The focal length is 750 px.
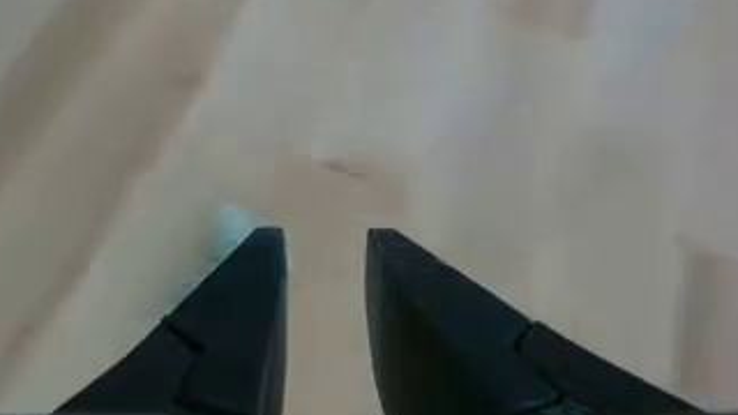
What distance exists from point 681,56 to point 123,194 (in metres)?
0.22

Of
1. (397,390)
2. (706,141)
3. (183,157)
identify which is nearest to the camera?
(397,390)

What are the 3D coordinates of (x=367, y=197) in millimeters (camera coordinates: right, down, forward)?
(-1, -4, 258)

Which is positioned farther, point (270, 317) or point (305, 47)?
point (305, 47)

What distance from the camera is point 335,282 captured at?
0.788 ft

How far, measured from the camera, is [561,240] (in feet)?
0.84

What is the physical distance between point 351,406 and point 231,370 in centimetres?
16.0

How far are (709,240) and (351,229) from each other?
0.11 m

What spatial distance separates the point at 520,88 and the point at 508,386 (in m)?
0.23

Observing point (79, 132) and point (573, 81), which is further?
point (573, 81)

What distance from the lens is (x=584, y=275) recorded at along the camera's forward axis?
24.9 centimetres

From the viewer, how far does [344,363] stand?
0.744ft

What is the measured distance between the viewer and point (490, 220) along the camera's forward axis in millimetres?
257

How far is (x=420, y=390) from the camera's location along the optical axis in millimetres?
88

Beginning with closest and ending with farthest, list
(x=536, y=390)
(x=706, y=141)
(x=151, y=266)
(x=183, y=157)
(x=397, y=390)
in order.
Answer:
1. (x=536, y=390)
2. (x=397, y=390)
3. (x=151, y=266)
4. (x=183, y=157)
5. (x=706, y=141)

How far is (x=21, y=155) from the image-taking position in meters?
0.26

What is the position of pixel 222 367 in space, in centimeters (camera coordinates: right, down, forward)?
(-1.3, 1.4, 6.6)

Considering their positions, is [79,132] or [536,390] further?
[79,132]

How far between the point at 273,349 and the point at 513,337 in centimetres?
2.3

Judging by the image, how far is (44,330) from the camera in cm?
22.3

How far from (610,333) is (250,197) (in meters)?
0.12

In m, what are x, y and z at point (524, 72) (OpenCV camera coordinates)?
(0.058, -0.052, 0.293)

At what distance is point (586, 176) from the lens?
26.9 cm
